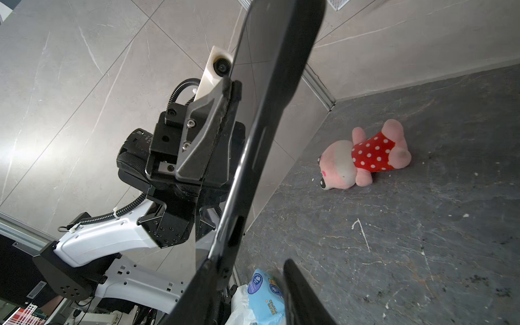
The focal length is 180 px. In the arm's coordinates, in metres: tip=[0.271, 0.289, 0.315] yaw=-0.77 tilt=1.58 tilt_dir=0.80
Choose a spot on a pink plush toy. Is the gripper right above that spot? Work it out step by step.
Pink plush toy: at (347, 161)
Going straight down, the gripper lands at: (251, 266)
Error right in the picture ≈ 0.085 m
Error up in the picture ≈ 0.314 m
Picture right, in the arm's axes = (cos(yaw), sin(yaw)) = (cos(-0.77), sin(-0.77)) = (0.718, -0.696)
Picture up, in the arm's axes = (-sin(yaw), cos(yaw)) = (0.696, 0.718)
Move = error right * picture right + error up * picture up = 0.085 * (0.718, -0.696) + 0.314 * (0.696, 0.718) = (0.280, 0.166) m
New position = tip + move = (0.271, 0.289) + (0.280, 0.166) = (0.551, 0.455) m
Distance to move = sqrt(0.280^2 + 0.166^2) = 0.326 m
Lined up (within 0.02 m)? 0.326 >= 0.02, so no
